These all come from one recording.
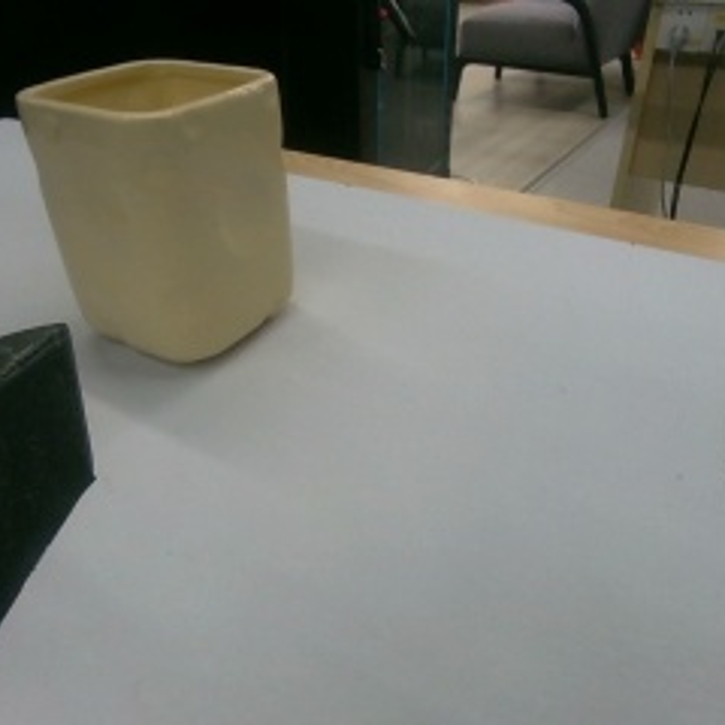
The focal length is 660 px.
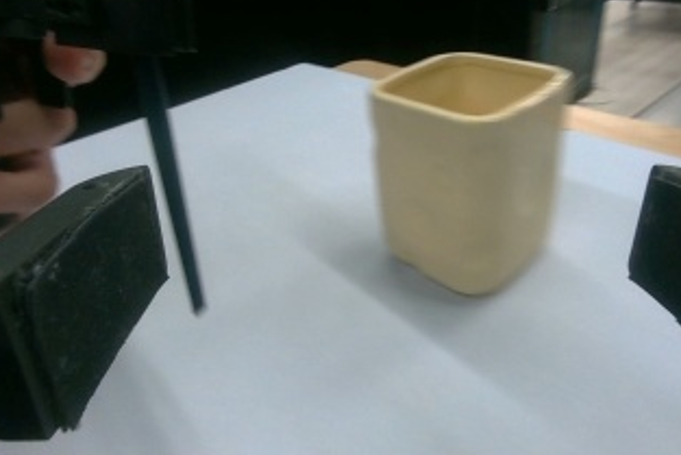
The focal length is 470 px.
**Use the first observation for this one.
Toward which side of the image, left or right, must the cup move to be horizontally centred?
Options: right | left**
right

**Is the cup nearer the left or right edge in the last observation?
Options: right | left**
right

